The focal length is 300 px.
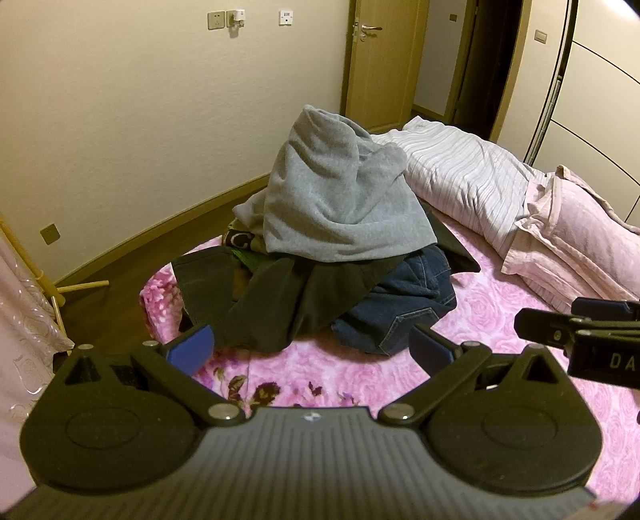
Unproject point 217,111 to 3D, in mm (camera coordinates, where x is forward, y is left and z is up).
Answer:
(1281, 466, 712)

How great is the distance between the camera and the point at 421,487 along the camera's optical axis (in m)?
0.037

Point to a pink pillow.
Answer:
(580,240)

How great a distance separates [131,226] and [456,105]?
3.447 m

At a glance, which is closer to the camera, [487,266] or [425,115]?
[487,266]

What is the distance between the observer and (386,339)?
47.9cm

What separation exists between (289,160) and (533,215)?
2.088ft

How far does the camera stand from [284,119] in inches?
62.88

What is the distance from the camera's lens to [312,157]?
462mm

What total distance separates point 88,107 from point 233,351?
1.122 metres

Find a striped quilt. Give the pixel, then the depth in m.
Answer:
[472, 176], 0.803 m

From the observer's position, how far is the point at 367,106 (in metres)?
1.858

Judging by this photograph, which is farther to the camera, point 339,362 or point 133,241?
point 133,241

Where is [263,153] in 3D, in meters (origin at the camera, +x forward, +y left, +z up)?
(1.653, 0.285, 0.602)

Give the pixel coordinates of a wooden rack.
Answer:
[48,280]

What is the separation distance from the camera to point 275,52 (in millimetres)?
1272

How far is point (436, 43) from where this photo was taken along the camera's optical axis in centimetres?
255.4

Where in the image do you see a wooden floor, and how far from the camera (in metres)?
(120, 272), 1.283 metres

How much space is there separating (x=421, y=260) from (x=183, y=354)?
486 mm

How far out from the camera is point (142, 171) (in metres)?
1.185

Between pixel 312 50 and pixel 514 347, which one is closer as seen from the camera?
pixel 514 347

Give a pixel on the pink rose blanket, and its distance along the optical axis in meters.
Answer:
(360, 372), 0.510 meters

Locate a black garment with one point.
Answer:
(276, 304)
